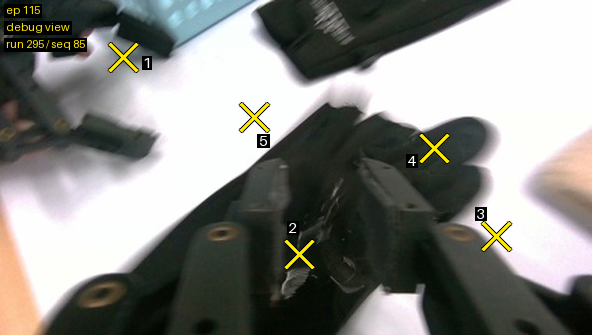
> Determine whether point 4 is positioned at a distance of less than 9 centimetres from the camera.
no
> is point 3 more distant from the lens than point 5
no
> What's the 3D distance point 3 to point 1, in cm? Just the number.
29.3
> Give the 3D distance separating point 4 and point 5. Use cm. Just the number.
11.4
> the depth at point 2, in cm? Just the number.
14.8
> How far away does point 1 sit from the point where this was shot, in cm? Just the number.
25.4
